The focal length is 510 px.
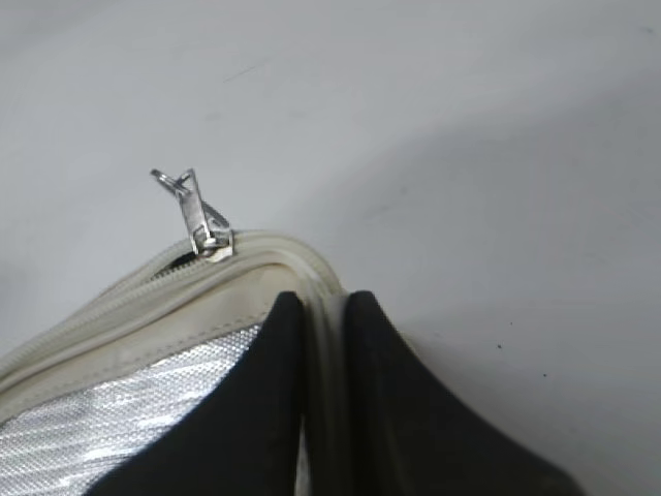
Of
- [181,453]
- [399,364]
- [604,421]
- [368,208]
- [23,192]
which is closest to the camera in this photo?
[181,453]

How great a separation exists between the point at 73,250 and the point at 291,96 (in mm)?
175

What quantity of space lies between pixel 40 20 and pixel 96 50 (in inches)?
4.03

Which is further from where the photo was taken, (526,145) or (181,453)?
(526,145)

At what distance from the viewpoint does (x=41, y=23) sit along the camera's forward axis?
0.465m

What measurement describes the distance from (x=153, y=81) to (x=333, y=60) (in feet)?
0.470

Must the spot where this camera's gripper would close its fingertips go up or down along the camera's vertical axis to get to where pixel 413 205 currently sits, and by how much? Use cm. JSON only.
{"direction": "up", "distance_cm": 3.8}

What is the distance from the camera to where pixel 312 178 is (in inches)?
11.39

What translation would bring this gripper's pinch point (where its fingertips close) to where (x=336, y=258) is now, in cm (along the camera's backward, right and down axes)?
(-14.3, 0.3, -1.0)

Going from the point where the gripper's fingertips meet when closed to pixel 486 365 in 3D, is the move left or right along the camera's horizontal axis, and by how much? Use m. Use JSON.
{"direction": "right", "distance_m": 0.067}

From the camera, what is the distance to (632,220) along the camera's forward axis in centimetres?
22.0

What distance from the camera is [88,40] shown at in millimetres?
425

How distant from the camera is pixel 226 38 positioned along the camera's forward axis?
0.363 meters

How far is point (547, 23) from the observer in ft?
0.897

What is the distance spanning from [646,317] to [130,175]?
30.5cm

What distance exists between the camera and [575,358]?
208mm

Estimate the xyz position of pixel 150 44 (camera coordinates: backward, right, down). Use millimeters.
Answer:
(-393, -140, -142)

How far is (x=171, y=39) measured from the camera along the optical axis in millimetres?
386

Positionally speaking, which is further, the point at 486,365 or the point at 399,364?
the point at 486,365

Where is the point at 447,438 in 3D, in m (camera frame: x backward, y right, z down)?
(-0.066, 0.015, 0.027)

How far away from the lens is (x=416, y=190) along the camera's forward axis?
262mm

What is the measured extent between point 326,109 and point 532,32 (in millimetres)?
120

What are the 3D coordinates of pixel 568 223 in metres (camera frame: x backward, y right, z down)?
(-0.229, 0.106, -0.002)

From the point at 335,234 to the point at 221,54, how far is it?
174 millimetres

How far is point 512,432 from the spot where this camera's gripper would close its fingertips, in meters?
0.125

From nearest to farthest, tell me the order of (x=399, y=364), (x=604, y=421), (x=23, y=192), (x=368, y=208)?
1. (x=399, y=364)
2. (x=604, y=421)
3. (x=368, y=208)
4. (x=23, y=192)

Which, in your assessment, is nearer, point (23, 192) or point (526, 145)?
point (526, 145)
